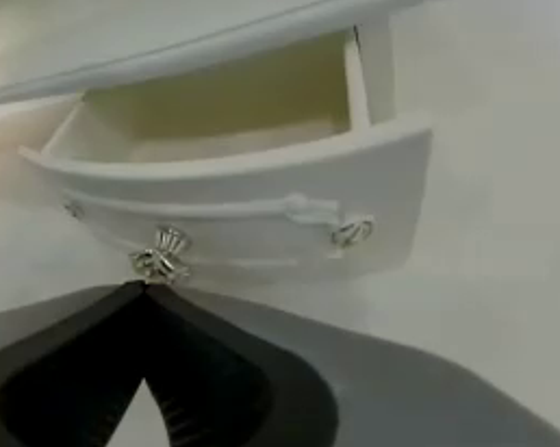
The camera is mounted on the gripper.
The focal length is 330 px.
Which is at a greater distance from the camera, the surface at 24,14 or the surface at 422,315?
surface at 24,14

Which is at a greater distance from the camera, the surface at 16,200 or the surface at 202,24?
surface at 16,200

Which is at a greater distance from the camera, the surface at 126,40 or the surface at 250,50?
surface at 126,40

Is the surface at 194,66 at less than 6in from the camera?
Yes.

